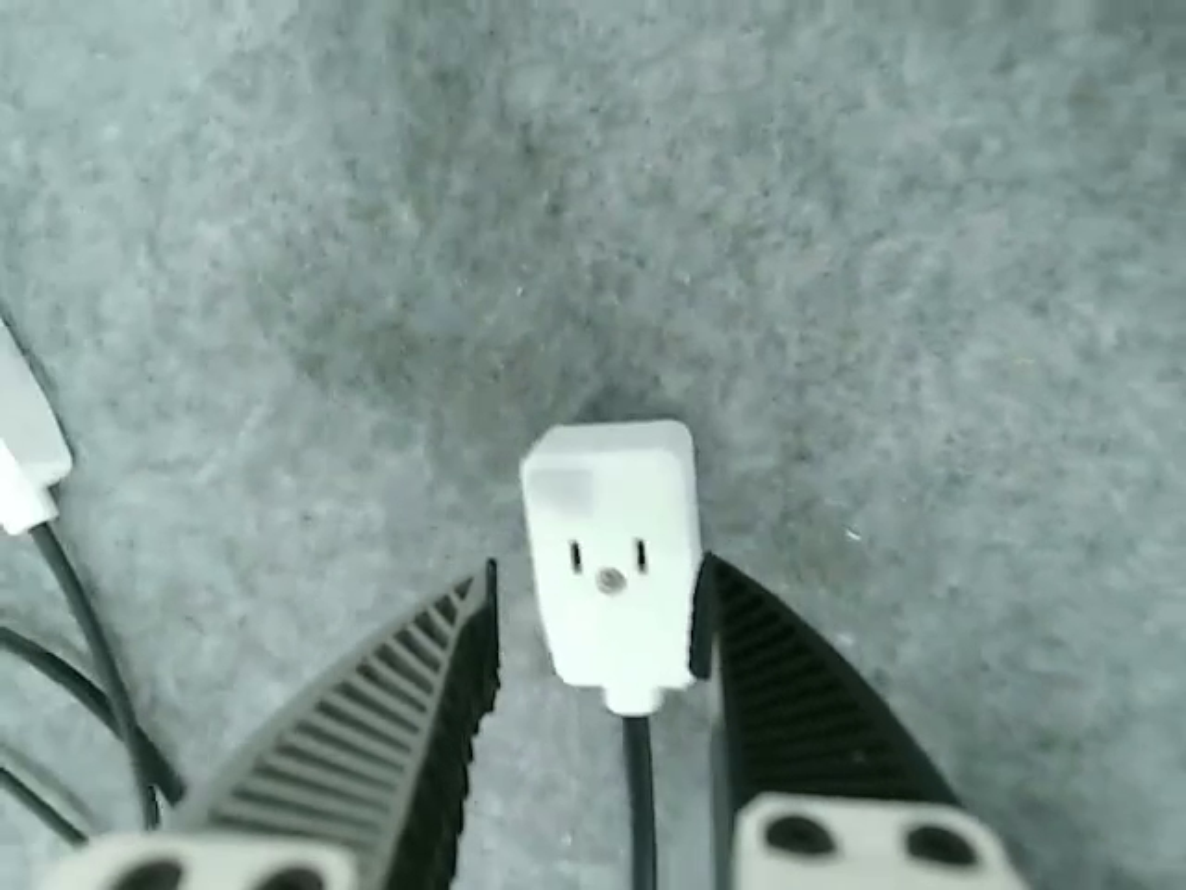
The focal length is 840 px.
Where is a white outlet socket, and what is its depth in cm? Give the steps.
Location: (614, 538)
Edge pixels: (604, 424), (625, 716)
Size in pixels = √((625 - 604)² + (716 - 424)²) = 293 px
True size ≈ 6.3 cm
Distance from the camera = focal length × true size / size in pixels = 840 × 6.3 / 293 = 18.1 cm
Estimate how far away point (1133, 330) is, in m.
0.151
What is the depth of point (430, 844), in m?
0.088
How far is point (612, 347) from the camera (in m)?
0.167
